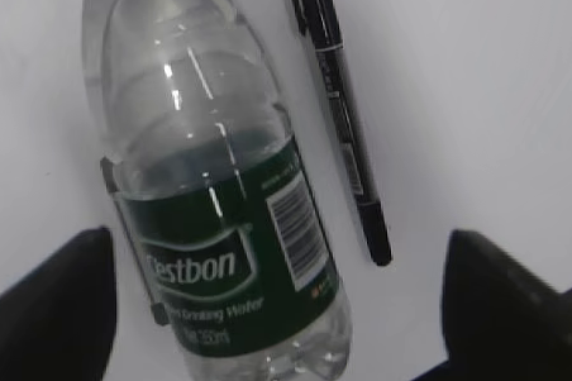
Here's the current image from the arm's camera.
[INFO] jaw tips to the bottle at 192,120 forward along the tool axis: 63 millimeters
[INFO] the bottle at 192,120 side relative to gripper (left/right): Left
